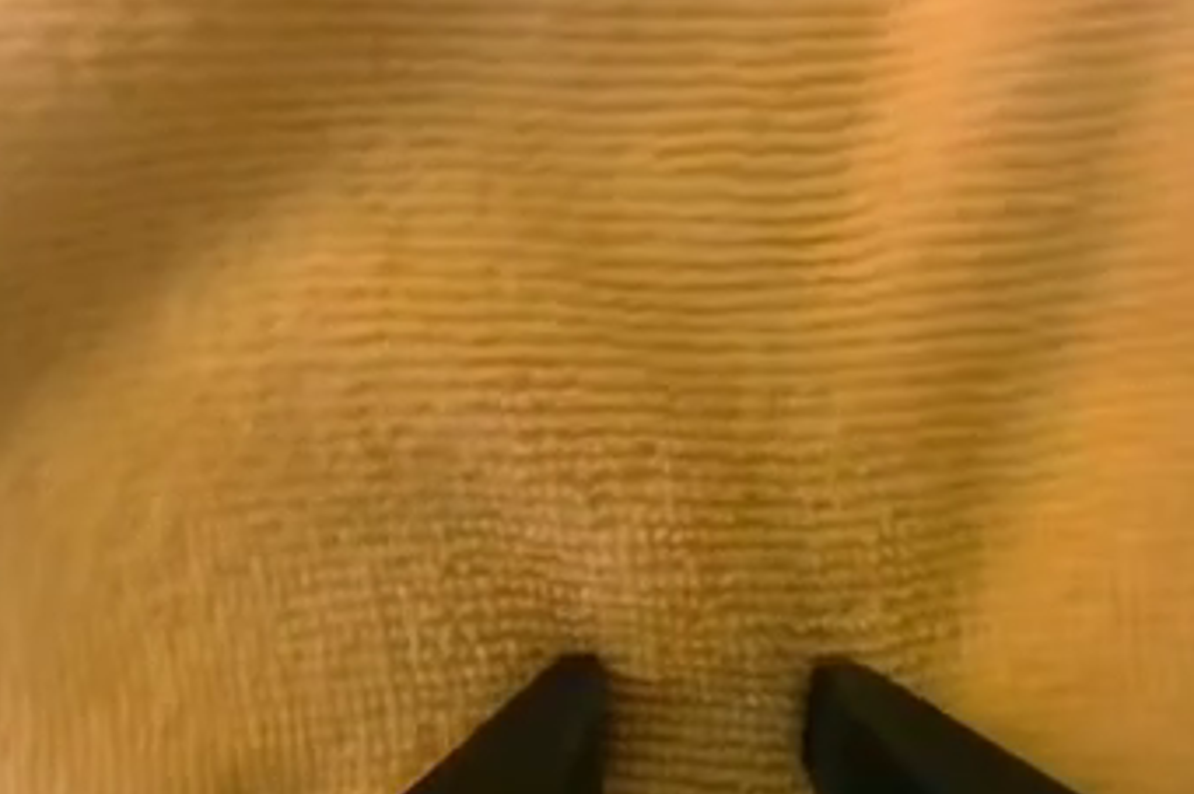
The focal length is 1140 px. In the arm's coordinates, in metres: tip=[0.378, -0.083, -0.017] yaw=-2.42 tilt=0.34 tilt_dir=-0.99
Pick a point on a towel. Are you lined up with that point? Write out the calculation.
Towel: pixel (250, 302)
Spot straight below the gripper: (726, 719)
Error right in the image ≈ -0.043 m
Error up in the image ≈ 0.039 m
Image right, in the arm's axes = (cos(yaw), sin(yaw)) = (cos(-2.42), sin(-2.42)) = (-0.751, -0.661)
Image up, in the arm's axes = (-sin(yaw), cos(yaw)) = (0.661, -0.751)
Move = error right × image right + error up × image up = -0.043 × (-0.751, -0.661) + 0.039 × (0.661, -0.751) = (0.058, -0.001) m
Target = tip + move = (0.378, -0.083) + (0.058, -0.001) = (0.436, -0.084) m
Length of the move = √(0.058² + (-0.001)²) = 0.058 m
Lined up (within 0.02 m)? 0.058 ≥ 0.02, so no
